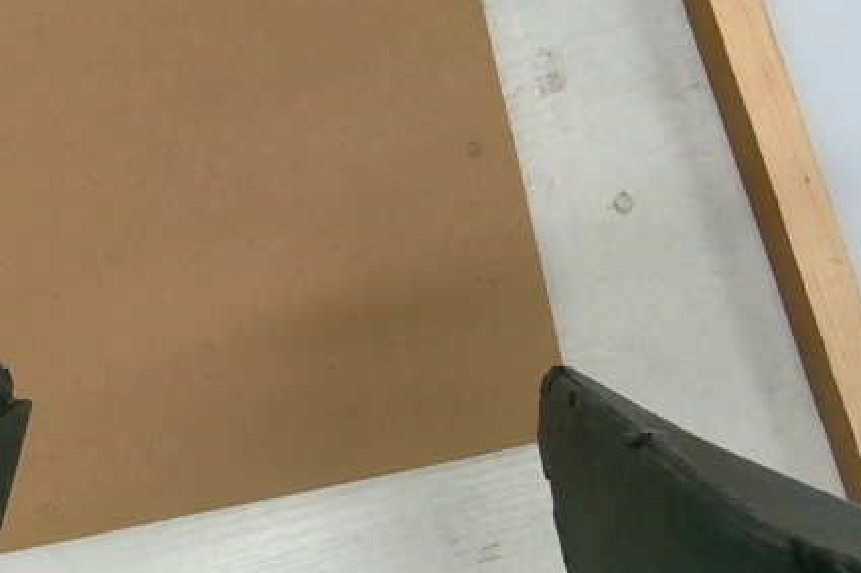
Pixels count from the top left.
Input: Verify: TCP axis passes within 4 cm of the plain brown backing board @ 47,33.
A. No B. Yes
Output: A
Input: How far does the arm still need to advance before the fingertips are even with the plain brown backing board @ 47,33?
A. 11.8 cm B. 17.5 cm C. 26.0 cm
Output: B
